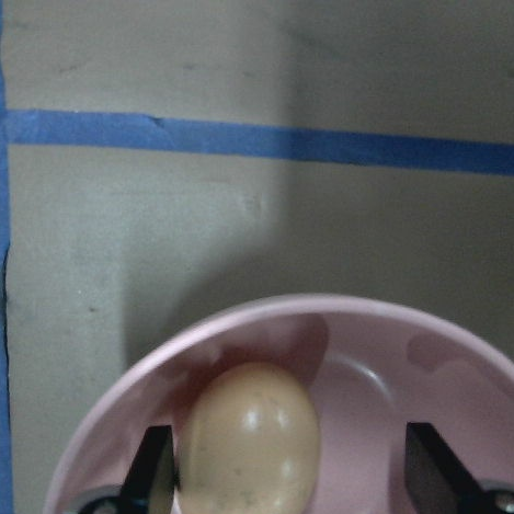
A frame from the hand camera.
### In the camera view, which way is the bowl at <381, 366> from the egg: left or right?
Right

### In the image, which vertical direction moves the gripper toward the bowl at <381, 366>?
Up

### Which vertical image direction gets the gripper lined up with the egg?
Up

